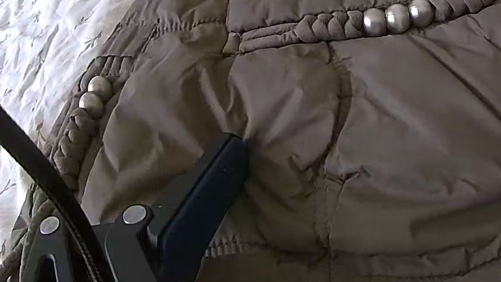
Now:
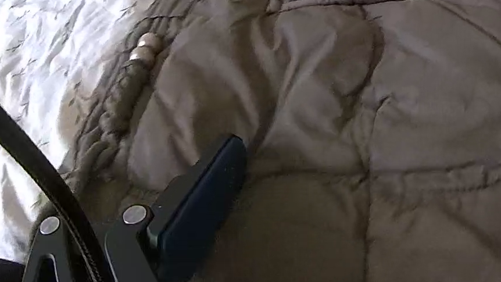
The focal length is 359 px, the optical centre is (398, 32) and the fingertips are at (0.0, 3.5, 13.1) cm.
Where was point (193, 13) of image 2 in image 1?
[145, 53]
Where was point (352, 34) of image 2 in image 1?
[316, 86]
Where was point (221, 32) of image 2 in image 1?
[170, 82]
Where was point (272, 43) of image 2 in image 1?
[226, 97]
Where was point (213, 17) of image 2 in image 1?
[163, 60]
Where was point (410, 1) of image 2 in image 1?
[386, 38]
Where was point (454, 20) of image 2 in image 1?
[438, 64]
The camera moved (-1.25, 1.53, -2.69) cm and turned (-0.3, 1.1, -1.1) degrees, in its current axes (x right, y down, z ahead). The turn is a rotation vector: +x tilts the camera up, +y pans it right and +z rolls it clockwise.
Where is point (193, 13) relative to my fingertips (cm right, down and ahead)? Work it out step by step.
Same point in image 1: (145, 53)
Lens distortion: too large to triangulate
Estimated depth ≈ 14.8 cm
Right of the camera ≈ -9.6 cm
Down from the camera ≈ -0.9 cm
From the fingertips = (right, down, depth) - fingertips = (-9.6, -0.9, 14.8) - (0.0, 3.5, 13.1) = (-9.6, -4.4, 1.7) cm
Between the fingers? no
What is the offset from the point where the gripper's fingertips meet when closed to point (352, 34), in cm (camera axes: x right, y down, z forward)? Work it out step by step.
Same point in image 1: (316, 86)
Lens distortion: small
Without the rotation = (316, 86) rotated by (0.3, -1.1, 1.1) degrees = (308, 83)
Disparity in y = 83 - 34 = 49 px
Pixels from centre = 83 - 32 = 51 px
Depth = (focal length * move down - pixels from centre * move ahead) / disparity = (359 * 1.53 - 51 * (-2.69)) / 49 = (549.27 - (-137.19)) / 49 = 686.46 / 49 = 14.0 cm
Right of the camera = (x - centre x) * depth / focal length = (352 - 398) * 14.0 / 359 = -1.8 cm
Down from the camera = (y - centre y) * depth / focal length = (34 - 32) * 14.0 / 359 = 0.1 cm
From the fingertips = (right, down, depth) - fingertips = (-1.8, 0.1, 14.0) - (0.0, 3.5, 13.1) = (-1.8, -3.4, 0.9) cm
Between the fingers? no
